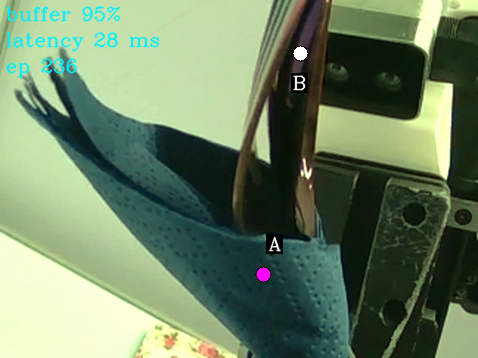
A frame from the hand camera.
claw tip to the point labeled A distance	0.053 meters
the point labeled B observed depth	0.094 meters
